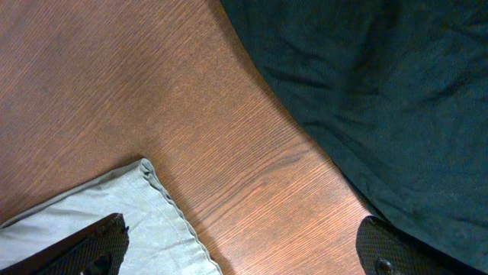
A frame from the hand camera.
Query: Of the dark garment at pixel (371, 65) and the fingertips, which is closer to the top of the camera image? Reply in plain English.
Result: The dark garment at pixel (371, 65) is closer to the top edge than the fingertips.
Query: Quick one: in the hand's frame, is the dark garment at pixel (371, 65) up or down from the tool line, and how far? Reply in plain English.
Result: Aligning the fingers with the dark garment, as seen in the wrist camera, takes a vertical move of 1.4 in up.
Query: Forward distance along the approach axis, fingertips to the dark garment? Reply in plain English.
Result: The along-axis distance from the fingertips to the dark garment works out to 6.9 in.
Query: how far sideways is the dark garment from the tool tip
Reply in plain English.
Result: Taken left-right from the claw, the dark garment is located 4.9 in right.
